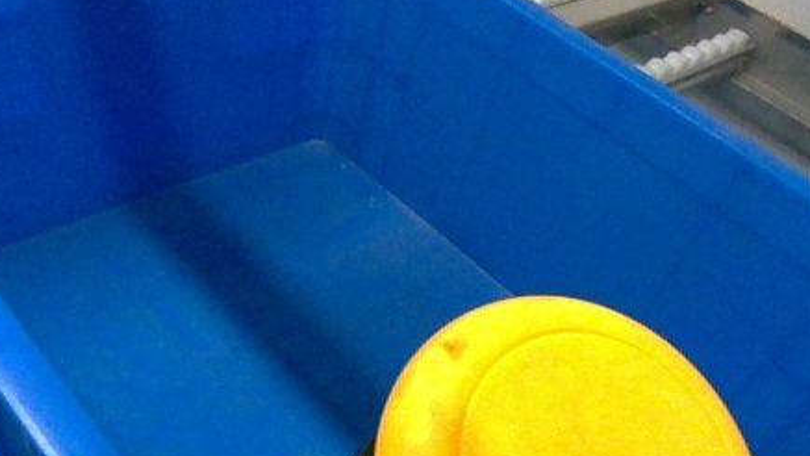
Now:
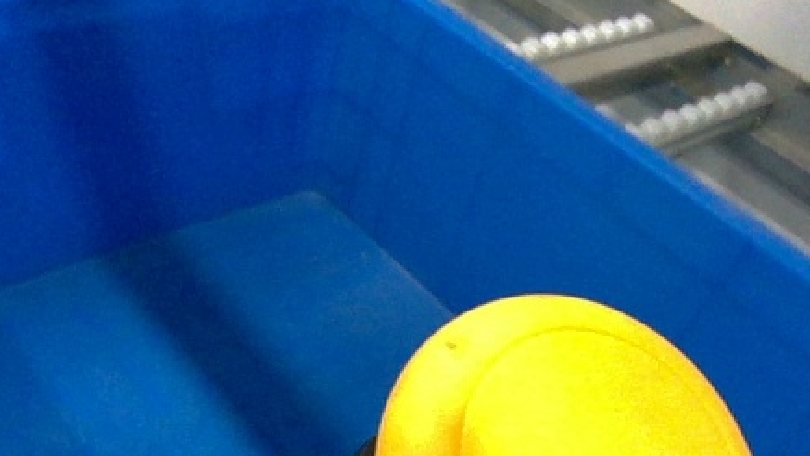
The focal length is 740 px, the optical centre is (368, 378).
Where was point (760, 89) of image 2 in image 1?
[741, 36]
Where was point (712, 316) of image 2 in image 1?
[711, 234]
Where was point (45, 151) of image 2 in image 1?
[73, 99]
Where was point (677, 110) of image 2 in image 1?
[663, 57]
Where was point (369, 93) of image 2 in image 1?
[376, 39]
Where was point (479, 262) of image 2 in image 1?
[486, 199]
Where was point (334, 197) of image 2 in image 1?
[341, 145]
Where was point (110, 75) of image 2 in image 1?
[133, 23]
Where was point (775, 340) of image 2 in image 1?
[770, 252]
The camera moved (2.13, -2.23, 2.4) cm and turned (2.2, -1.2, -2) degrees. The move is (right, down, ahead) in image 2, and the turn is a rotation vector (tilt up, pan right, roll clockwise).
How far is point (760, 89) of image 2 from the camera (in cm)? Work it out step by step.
Same point in image 1: (741, 36)
Lens distortion: small
Corrected for the turn = (741, 36) rotated by (-2.2, 1.2, 2) degrees = (765, 80)
Shift in y = 80 - 89 = -9 px, too small to triangulate
Depth ~ 85.5 cm
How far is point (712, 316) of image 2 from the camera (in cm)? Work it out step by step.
Same point in image 1: (711, 234)
Lens distortion: small
Corrected for the turn = (711, 234) rotated by (-2.2, 1.2, 2) degrees = (732, 274)
Shift in y = 274 - 316 = -42 px
Pixels from centre = 274 - 378 = -104 px
Depth = (focal length * move down - pixels from centre * move ahead) / shift = (740 * (-2.23) - (-104) * 2.4) / (-42) = (-1650.2 - (-249.6)) / (-42) = -1400.6 / (-42) = 33.3 cm
